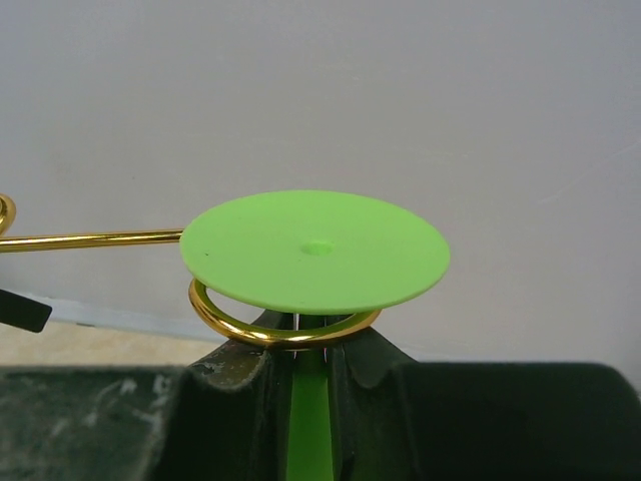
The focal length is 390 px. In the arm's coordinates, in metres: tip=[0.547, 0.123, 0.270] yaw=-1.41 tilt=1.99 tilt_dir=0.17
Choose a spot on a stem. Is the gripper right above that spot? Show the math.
Stem: at (308, 401)
Going straight down, the gripper lands at: (310, 296)
Offset right in the picture ≈ 0.000 m
Offset up in the picture ≈ -0.051 m
Picture right, in the arm's axes = (cos(yaw), sin(yaw)) = (cos(-1.41), sin(-1.41)) = (0.160, -0.987)
Picture up, in the arm's axes = (-sin(yaw), cos(yaw)) = (0.987, 0.160)
Move = offset right * picture right + offset up * picture up = 0.000 * (0.160, -0.987) + (-0.051) * (0.987, 0.160) = (-0.050, -0.008) m
Goal = tip + move = (0.547, 0.123) + (-0.050, -0.008) = (0.497, 0.115) m
Length of the move = sqrt((-0.050)^2 + (-0.008)^2) = 0.051 m
Lined up (within 0.02 m)? 0.051 >= 0.02, so no
